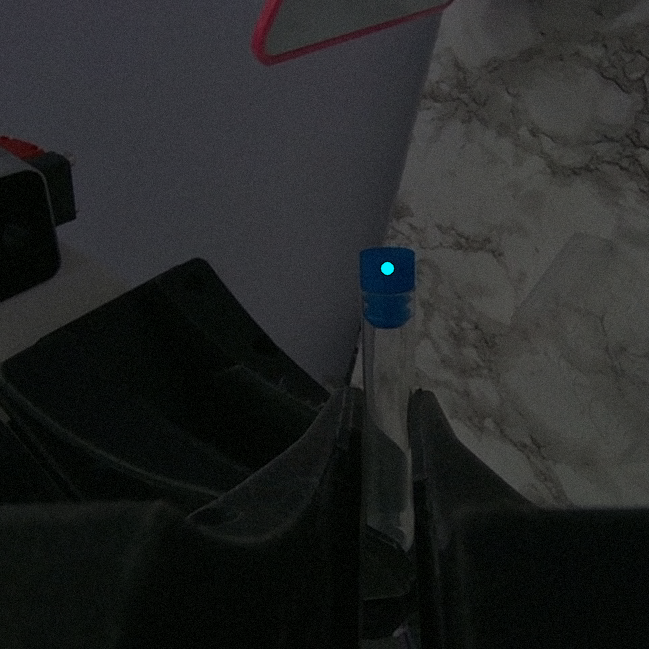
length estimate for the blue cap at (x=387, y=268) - 18 mm.
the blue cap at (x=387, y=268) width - 12 mm.
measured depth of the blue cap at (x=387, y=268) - 127 mm.
